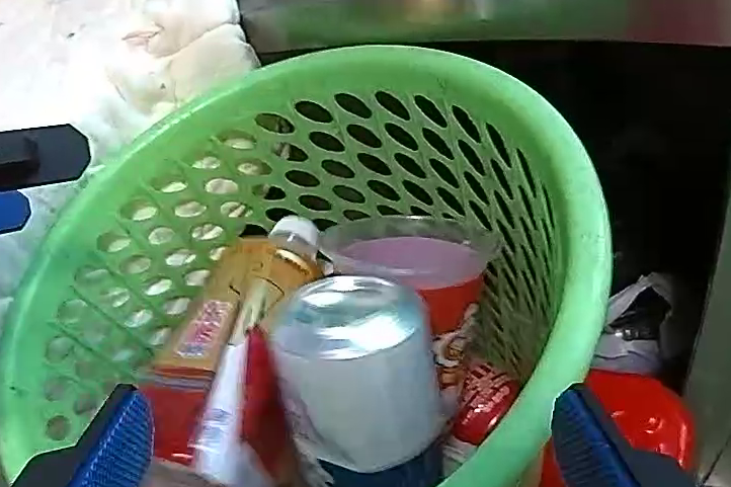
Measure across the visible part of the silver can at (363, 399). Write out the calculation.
True span ≈ 6.2 cm
Edges: (287, 415), (436, 384)
Apparent span = sqrt((436 - 287)^2 + (415 - 384)^2) = 152 px
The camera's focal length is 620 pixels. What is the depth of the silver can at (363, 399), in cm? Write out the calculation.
Depth = focal length * true span / apparent span = 620 * 6.2 / 152 = 25.3 cm
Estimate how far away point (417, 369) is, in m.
0.236
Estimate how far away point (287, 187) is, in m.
0.370
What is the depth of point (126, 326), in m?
0.332
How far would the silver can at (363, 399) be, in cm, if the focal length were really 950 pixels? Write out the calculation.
Depth = focal length * true span / apparent span = 950 * 6.2 / 152 = 38.8 cm
